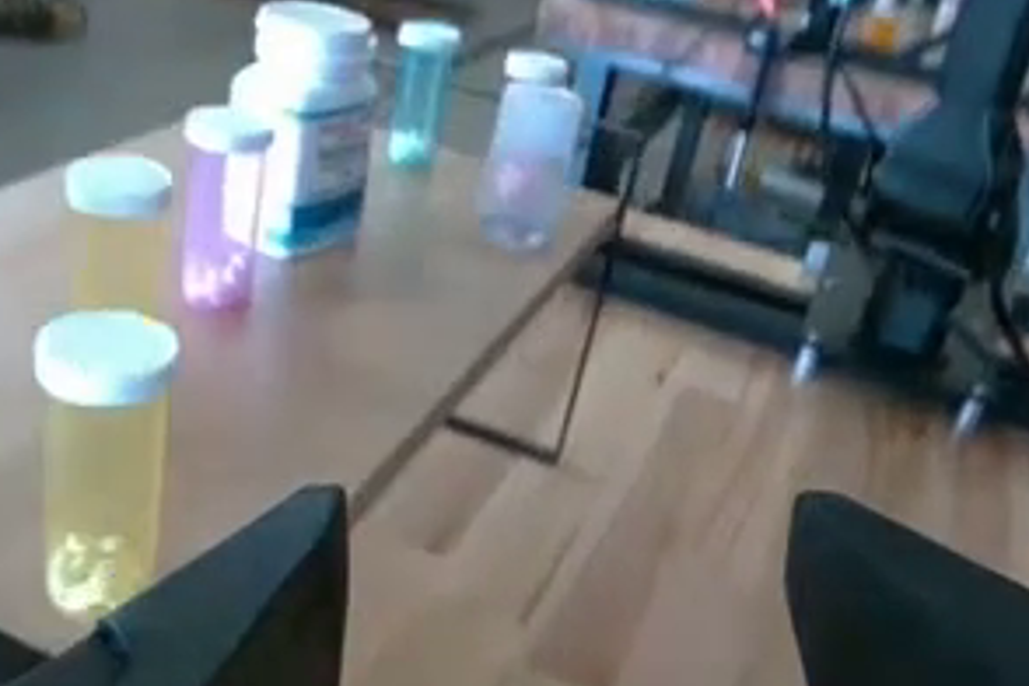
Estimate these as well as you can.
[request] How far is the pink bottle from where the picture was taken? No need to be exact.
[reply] The pink bottle sits about 34 cm away.
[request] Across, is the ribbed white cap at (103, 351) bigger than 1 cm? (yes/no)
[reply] Yes.
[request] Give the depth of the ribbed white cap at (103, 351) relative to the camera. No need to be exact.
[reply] Roughly 21 cm from the viewpoint.
